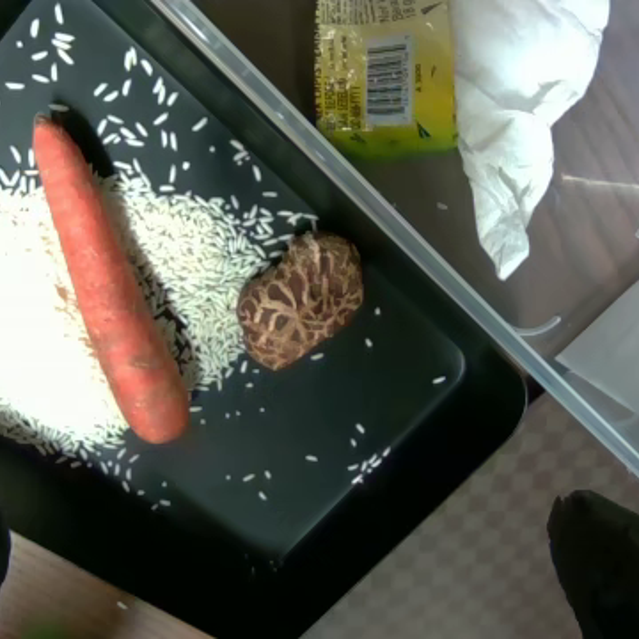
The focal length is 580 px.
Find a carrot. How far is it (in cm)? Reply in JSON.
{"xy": [137, 362], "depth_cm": 22.9}
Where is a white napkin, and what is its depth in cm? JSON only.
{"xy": [528, 41], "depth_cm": 21.7}
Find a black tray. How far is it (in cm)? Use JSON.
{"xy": [244, 561], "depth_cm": 30.9}
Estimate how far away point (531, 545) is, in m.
0.34
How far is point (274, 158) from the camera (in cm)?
23.7
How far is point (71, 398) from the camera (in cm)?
25.8
